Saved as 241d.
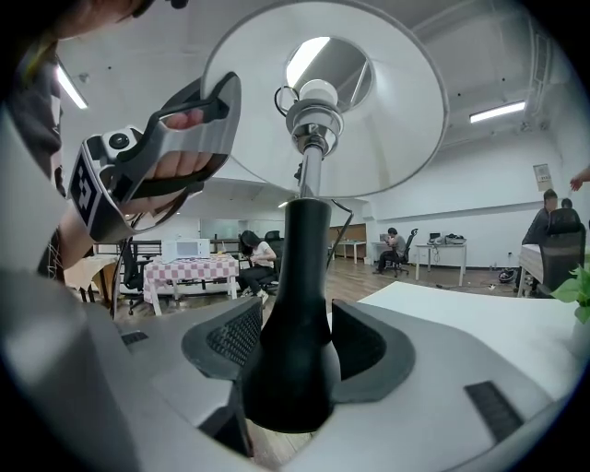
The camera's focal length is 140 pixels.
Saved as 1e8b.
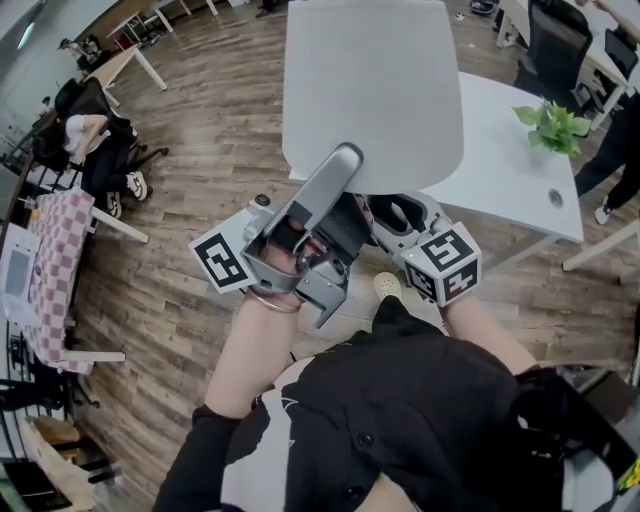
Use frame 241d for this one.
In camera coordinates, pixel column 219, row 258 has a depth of 164 centimetres.
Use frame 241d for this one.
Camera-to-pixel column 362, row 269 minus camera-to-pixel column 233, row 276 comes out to 225 centimetres.
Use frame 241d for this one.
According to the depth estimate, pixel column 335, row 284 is 275 centimetres from the camera.
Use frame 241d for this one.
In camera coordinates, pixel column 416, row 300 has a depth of 42 centimetres.
